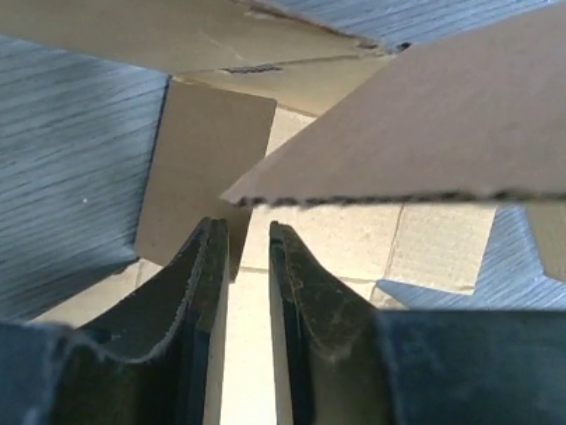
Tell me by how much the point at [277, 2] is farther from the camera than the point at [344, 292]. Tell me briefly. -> I'd say 3.3 in.
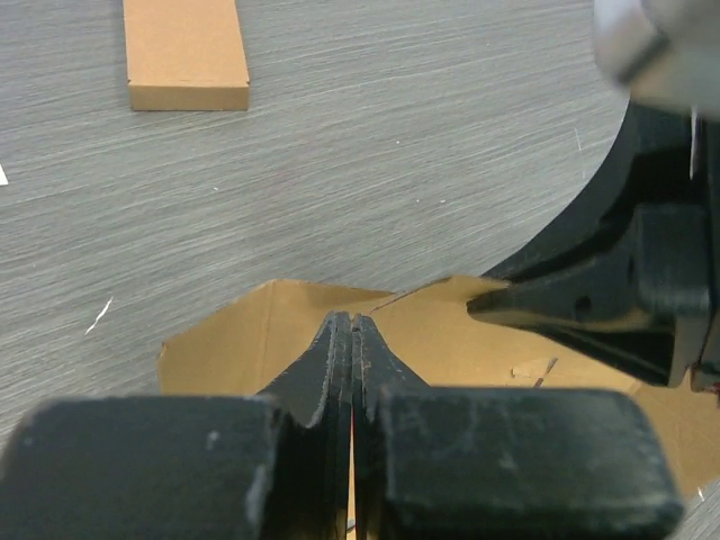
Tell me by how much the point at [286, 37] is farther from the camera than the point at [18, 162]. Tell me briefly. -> I'd say 4.0 in.
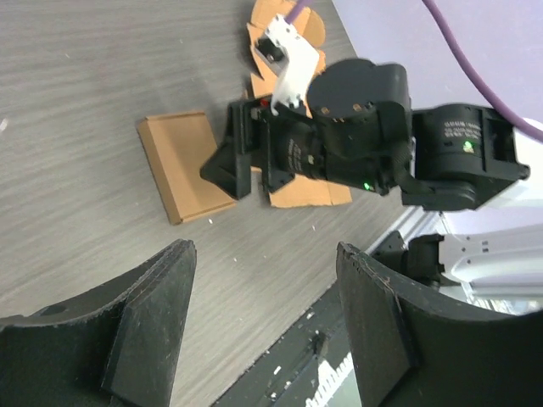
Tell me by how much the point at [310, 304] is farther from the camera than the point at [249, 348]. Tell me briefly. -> I'd say 3.1 in.
